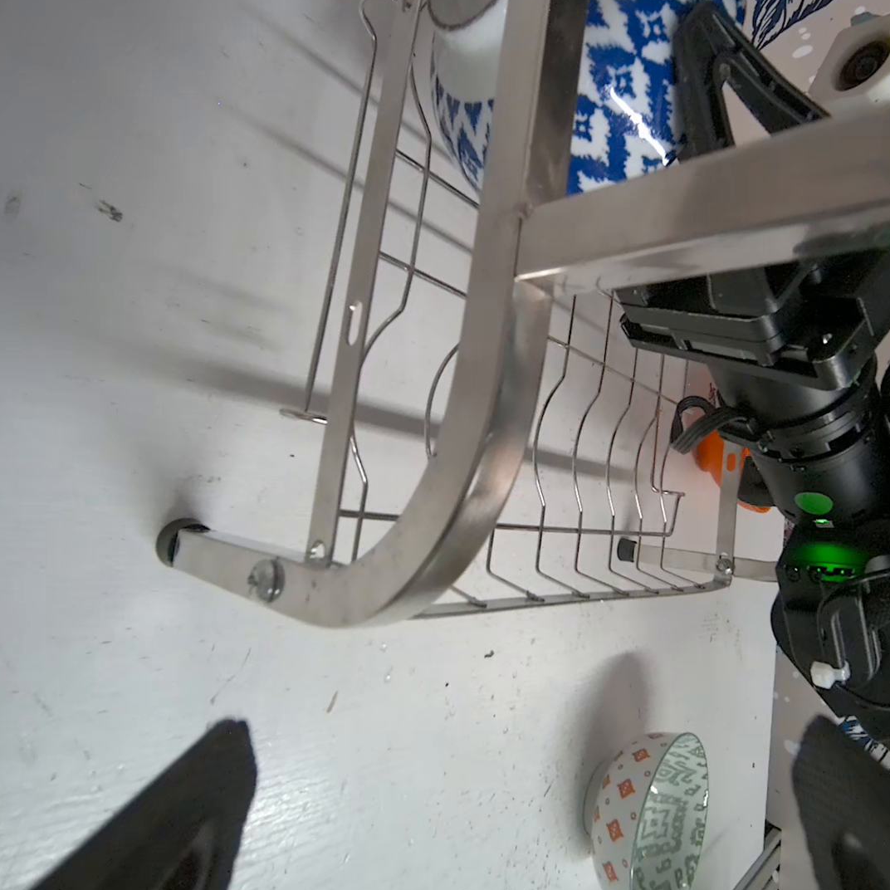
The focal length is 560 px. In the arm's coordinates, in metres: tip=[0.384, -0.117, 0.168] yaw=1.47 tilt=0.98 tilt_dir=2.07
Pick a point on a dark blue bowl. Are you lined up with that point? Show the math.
Dark blue bowl: at (633, 67)
Spot straight below the gripper: (164, 590)
Error right in the picture ≈ 0.066 m
Error up in the picture ≈ 0.144 m
Picture right, in the arm's axes = (cos(yaw), sin(yaw)) = (cos(1.47), sin(1.47)) = (0.101, 0.995)
Picture up, in the arm's axes = (-sin(yaw), cos(yaw)) = (-0.995, 0.101)
Move = error right × picture right + error up × picture up = 0.066 × (0.101, 0.995) + 0.144 × (-0.995, 0.101) = (-0.137, 0.080) m
Target = tip + move = (0.384, -0.117) + (-0.137, 0.080) = (0.247, -0.037) m
Distance to move = √((-0.137)² + 0.080²) = 0.159 m
Lined up (within 0.02 m)? 0.159 ≥ 0.02, so no
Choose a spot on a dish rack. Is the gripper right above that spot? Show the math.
Dish rack: at (484, 470)
Spot straight below the gripper: (164, 590)
Error right in the picture ≈ 0.000 m
Error up in the picture ≈ 0.043 m
Picture right, in the arm's axes = (cos(yaw), sin(yaw)) = (cos(1.47), sin(1.47)) = (0.101, 0.995)
Picture up, in the arm's axes = (-sin(yaw), cos(yaw)) = (-0.995, 0.101)
Move = error right × picture right + error up × picture up = 0.000 × (0.101, 0.995) + 0.043 × (-0.995, 0.101) = (-0.043, 0.004) m
Target = tip + move = (0.384, -0.117) + (-0.043, 0.004) = (0.341, -0.113) m
Distance to move = √((-0.043)² + 0.004²) = 0.043 m
Lined up (within 0.02 m)? 0.043 ≥ 0.02, so no
